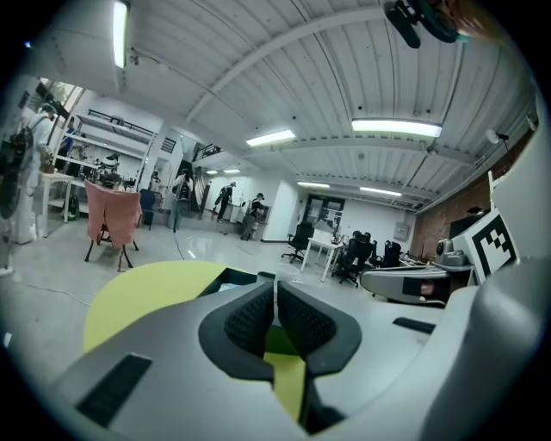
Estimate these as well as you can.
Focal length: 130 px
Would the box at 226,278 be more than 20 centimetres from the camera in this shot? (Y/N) Y.
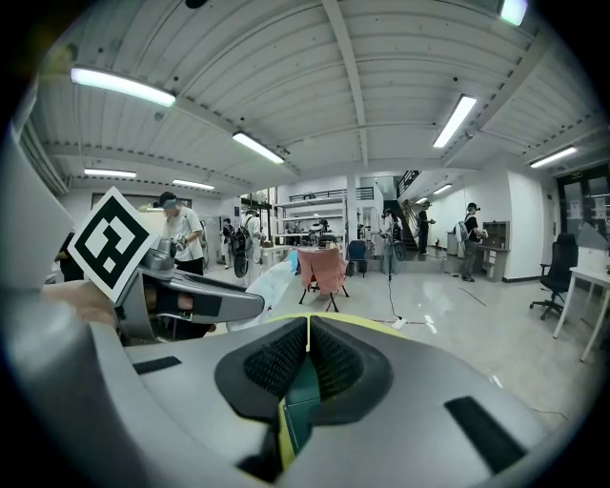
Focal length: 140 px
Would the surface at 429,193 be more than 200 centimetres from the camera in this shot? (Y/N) Y.
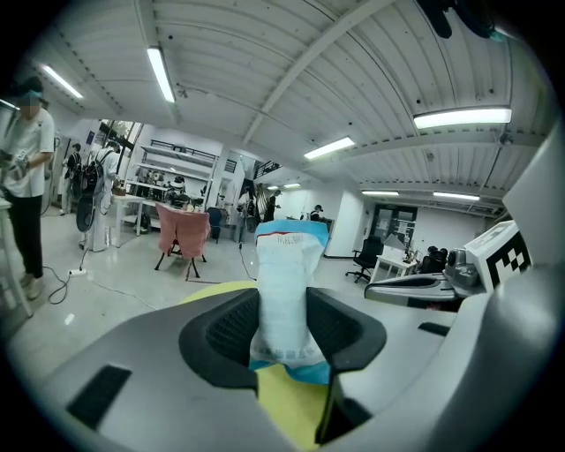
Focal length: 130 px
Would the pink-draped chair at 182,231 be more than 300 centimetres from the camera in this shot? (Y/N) N.
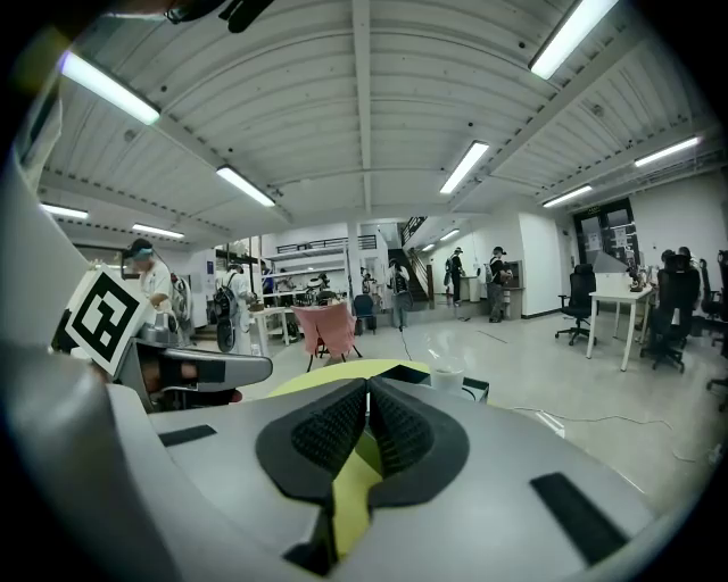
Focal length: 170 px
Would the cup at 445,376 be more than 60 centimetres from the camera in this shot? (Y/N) N.
